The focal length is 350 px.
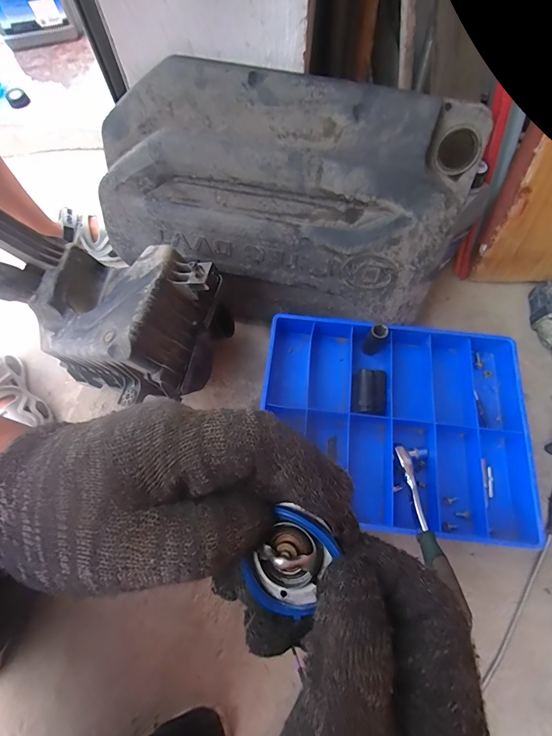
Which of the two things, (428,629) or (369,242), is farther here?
(369,242)

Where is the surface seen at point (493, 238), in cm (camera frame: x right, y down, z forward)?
(41.2, -24.5, 65.5)

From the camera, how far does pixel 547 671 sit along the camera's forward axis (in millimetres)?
503

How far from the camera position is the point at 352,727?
0.11 meters

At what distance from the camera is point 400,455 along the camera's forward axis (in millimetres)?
573

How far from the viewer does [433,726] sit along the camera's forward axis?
11.8 cm

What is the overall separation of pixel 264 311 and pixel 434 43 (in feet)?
1.71

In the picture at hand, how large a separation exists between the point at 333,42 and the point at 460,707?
0.84 m

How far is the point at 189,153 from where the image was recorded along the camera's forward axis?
1.632 ft

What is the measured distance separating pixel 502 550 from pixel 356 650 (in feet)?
1.90

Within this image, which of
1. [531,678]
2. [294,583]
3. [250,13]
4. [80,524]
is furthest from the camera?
[531,678]

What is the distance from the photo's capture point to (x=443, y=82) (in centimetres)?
59.8

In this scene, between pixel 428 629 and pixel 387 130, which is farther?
pixel 387 130

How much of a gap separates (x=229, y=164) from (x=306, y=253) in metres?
0.17

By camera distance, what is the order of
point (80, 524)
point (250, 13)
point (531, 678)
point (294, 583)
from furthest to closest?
point (531, 678), point (250, 13), point (294, 583), point (80, 524)

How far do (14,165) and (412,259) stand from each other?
3.946ft

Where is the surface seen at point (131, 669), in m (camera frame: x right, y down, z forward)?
(-0.209, 0.436, 0.501)

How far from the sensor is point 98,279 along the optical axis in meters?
0.61

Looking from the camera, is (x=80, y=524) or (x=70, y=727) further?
(x=70, y=727)

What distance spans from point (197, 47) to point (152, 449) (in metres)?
0.58

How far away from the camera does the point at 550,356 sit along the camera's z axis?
2.205 feet

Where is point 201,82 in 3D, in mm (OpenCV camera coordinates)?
(-102, -390, 473)

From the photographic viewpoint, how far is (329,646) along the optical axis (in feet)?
0.41
